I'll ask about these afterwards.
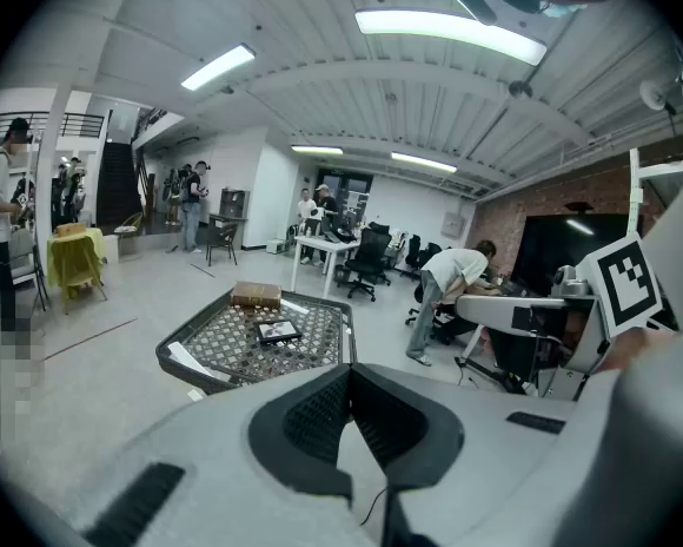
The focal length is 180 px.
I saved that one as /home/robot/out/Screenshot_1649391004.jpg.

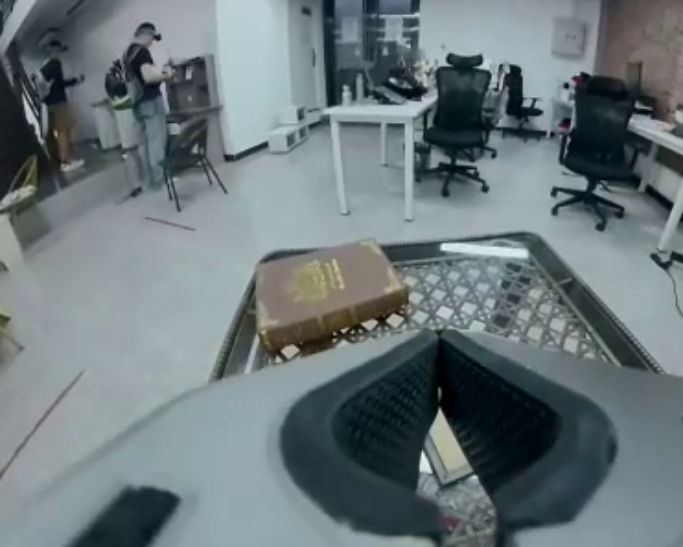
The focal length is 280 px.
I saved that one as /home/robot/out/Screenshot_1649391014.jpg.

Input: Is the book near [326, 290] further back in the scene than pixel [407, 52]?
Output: No
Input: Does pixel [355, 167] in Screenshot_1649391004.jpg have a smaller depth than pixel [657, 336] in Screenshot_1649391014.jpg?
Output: No
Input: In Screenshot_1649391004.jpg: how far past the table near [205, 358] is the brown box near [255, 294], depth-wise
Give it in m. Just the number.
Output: 0.31
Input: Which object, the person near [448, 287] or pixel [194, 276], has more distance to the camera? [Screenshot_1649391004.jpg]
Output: pixel [194, 276]
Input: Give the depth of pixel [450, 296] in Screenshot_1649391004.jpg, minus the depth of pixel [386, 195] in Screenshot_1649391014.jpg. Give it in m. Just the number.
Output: -0.72
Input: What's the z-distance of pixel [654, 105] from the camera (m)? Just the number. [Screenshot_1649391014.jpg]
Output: 1.30
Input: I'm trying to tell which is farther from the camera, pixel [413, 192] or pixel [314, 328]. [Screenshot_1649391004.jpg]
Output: pixel [413, 192]
